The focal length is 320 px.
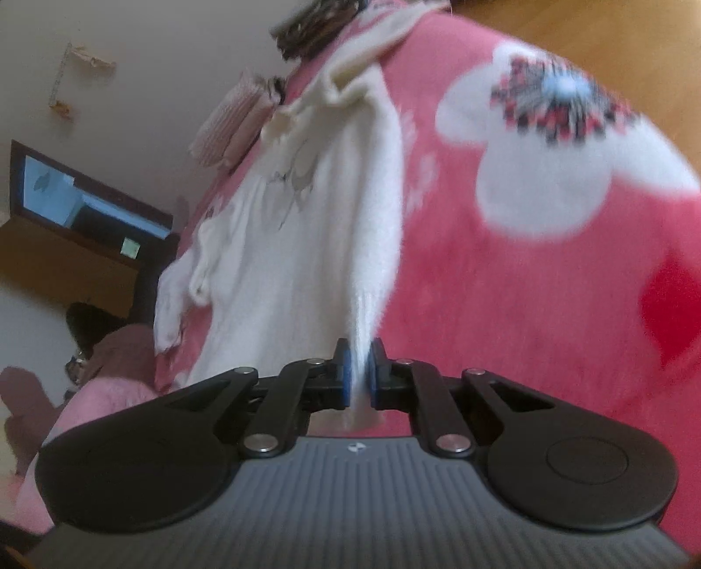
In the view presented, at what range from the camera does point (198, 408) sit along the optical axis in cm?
7.2

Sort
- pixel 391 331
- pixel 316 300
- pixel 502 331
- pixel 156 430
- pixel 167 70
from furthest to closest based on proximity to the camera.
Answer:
pixel 167 70 → pixel 316 300 → pixel 391 331 → pixel 502 331 → pixel 156 430

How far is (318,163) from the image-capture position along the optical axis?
413 millimetres

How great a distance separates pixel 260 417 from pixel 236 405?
0.012 metres

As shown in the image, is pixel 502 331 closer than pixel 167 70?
Yes

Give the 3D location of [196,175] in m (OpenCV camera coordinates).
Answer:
(-1.055, -0.648, 1.943)

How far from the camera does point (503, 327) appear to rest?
170 mm

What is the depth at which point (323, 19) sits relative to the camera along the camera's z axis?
25.32 inches

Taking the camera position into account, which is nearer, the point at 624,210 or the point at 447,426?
the point at 447,426

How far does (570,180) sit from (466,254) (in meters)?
0.084

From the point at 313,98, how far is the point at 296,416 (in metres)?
0.437

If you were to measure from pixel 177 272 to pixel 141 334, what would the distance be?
0.318 m

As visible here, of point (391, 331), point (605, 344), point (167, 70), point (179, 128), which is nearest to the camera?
point (605, 344)

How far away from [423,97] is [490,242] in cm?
19.4

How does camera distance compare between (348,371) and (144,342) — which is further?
(144,342)

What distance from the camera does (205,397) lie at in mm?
76

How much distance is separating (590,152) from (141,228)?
2.894 meters

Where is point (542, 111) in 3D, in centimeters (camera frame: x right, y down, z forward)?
(13.6, -11.7, 18.9)

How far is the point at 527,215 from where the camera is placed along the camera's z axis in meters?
0.180

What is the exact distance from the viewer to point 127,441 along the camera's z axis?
0.049m

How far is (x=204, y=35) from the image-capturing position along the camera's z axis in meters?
1.257

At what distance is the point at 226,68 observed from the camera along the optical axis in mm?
1438

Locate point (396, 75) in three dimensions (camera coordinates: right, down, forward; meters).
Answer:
(0.053, -0.249, 0.360)
